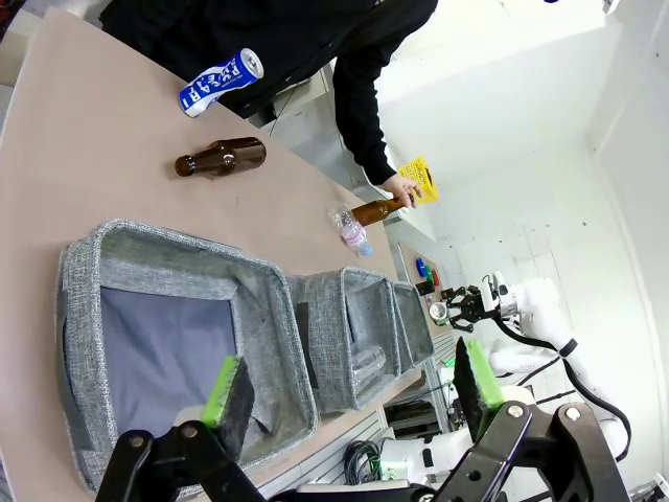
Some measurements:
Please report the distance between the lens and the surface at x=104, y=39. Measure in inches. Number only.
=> 14.8
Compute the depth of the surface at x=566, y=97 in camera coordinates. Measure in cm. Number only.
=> 244.2
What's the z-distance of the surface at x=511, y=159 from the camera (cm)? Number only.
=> 338.2
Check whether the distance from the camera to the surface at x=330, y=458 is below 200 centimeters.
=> Yes.
